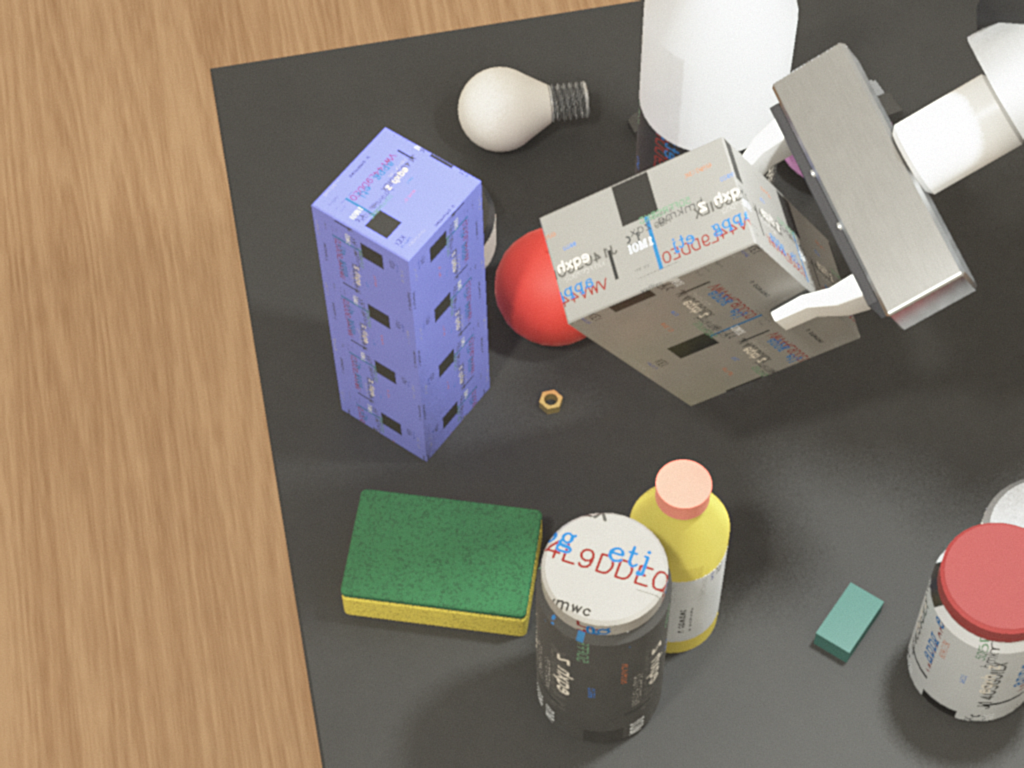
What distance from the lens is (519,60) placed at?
1.540 meters

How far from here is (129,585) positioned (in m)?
2.159

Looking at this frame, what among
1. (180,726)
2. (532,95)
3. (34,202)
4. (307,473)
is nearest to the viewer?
(307,473)

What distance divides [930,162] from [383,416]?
0.404 m

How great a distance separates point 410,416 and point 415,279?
14.7 cm

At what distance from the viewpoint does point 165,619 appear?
7.017 feet

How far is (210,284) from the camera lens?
92.63 inches

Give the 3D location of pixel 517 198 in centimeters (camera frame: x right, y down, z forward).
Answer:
(0.4, -12.5, 147.5)

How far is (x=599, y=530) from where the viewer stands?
1164 millimetres

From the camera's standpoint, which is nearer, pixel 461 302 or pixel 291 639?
pixel 461 302

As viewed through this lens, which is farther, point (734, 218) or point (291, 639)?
point (291, 639)

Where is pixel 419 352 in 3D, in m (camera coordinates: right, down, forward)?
(-0.053, -0.018, 1.263)

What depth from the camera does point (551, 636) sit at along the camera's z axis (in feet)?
3.840

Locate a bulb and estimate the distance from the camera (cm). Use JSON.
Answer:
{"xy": [515, 107], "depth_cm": 145.4}

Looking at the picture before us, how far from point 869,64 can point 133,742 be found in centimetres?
98.7

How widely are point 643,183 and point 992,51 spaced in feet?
0.603

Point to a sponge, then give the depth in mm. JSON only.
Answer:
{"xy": [442, 562], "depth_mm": 1294}

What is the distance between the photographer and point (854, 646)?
128.1cm

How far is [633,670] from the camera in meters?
1.184
